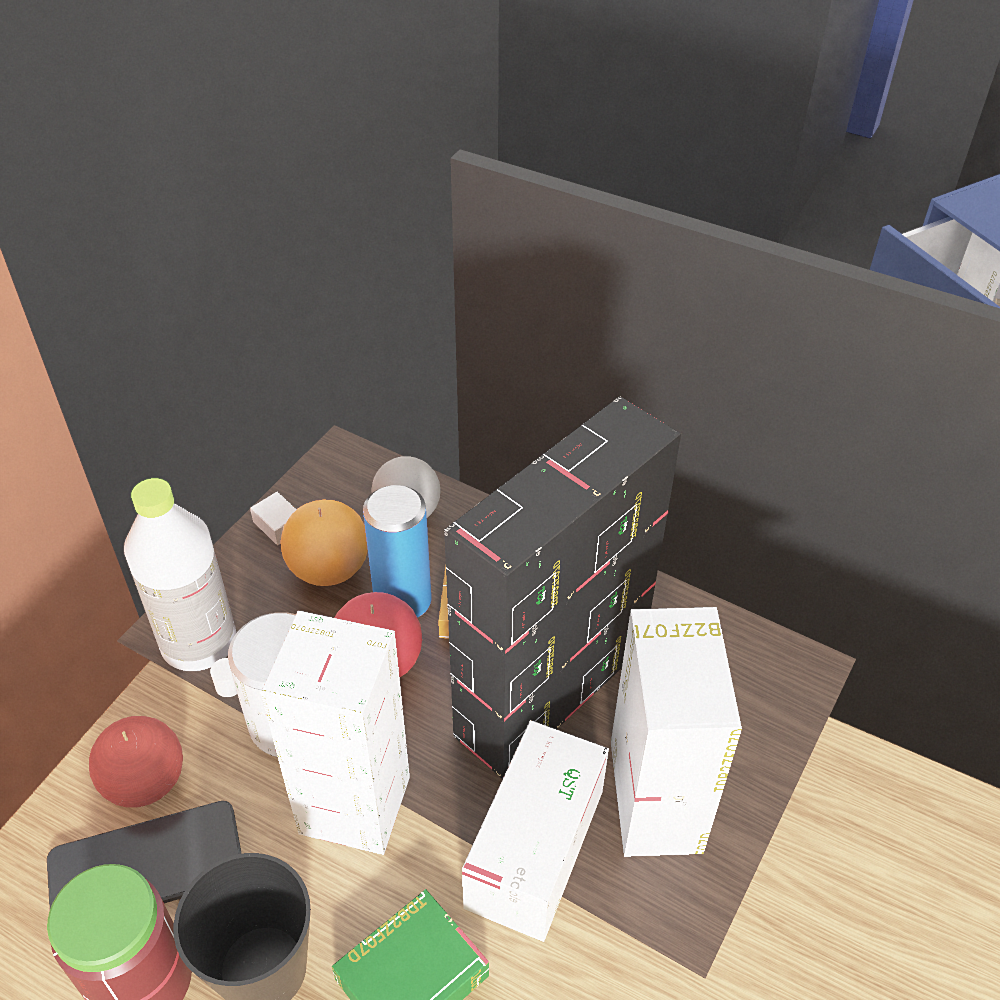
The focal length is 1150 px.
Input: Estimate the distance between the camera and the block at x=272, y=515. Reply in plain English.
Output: The depth is 1.111 meters.
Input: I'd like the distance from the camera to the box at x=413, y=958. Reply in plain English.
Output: The box at x=413, y=958 sits about 0.820 meters away.
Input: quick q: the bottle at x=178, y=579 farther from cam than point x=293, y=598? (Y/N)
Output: N
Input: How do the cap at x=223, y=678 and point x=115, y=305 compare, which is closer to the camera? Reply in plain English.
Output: Should be the cap at x=223, y=678.
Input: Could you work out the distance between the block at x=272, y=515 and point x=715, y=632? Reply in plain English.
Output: The distance is about 0.480 meters.
